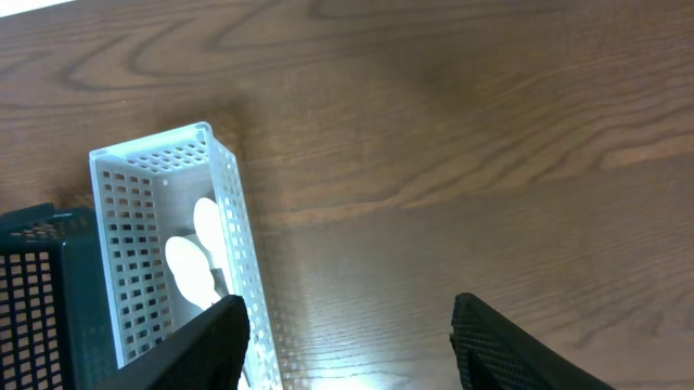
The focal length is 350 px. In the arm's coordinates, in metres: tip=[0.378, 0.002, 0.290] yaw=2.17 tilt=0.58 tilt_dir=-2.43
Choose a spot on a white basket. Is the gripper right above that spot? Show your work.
White basket: pixel (169, 168)
Where the gripper would land: (365, 264)
Gap right in the image ~ -0.227 m
Gap up in the image ~ 0.109 m
Image right, in the arm's axes = (cos(yaw), sin(yaw)) = (cos(2.17), sin(2.17)) = (-0.564, 0.826)
Image up, in the arm's axes = (-sin(yaw), cos(yaw)) = (-0.826, -0.564)
Move = gap right * image right + gap up * image up = -0.227 * (-0.564, 0.826) + 0.109 * (-0.826, -0.564) = (0.038, -0.249) m
Target = tip + move = (0.378, 0.002) + (0.038, -0.249) = (0.416, -0.247) m
Length of the move = sqrt(0.038**2 + (-0.249)**2) = 0.252 m
Lined up (within 0.02 m)? 0.252 >= 0.02, so no
